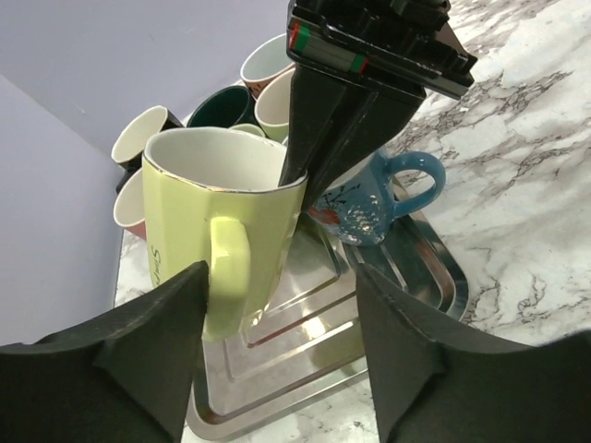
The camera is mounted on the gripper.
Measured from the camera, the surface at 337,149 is 7 inches away.
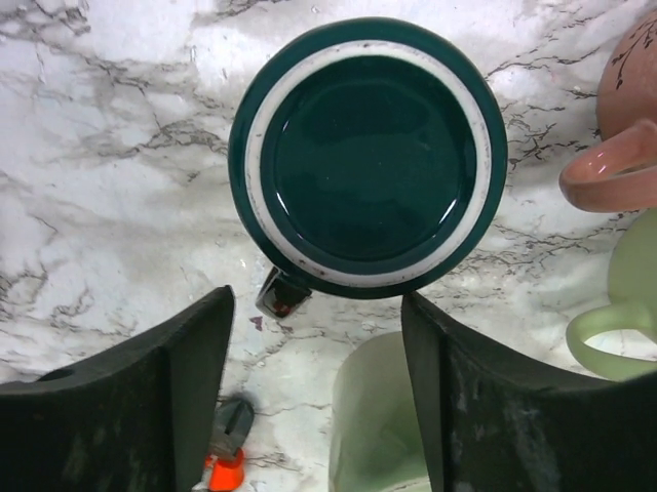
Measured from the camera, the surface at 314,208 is 5 inches away.
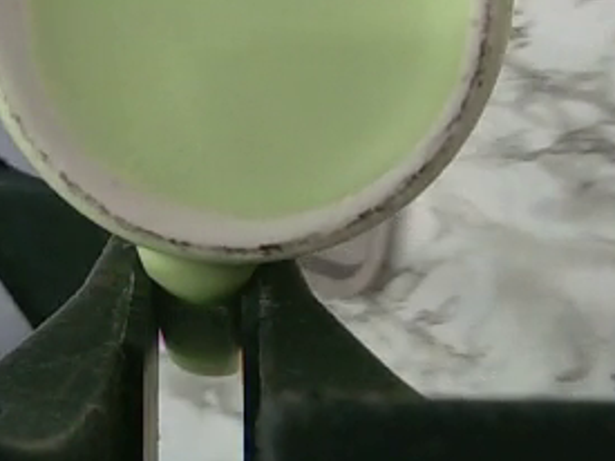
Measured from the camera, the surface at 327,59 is 4 inches away.
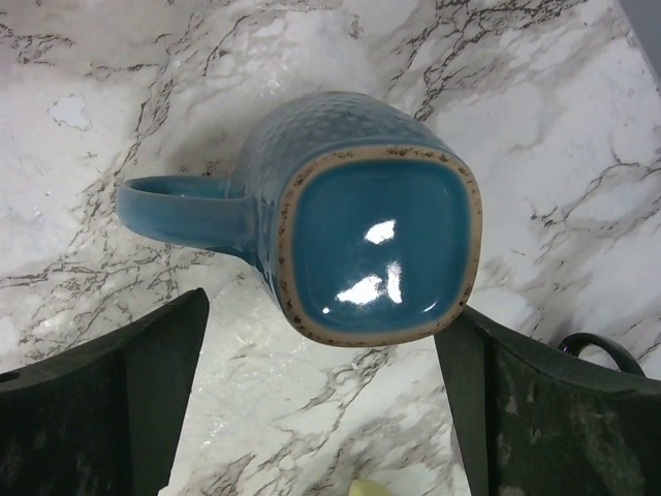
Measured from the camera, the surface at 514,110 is 8 inches away.
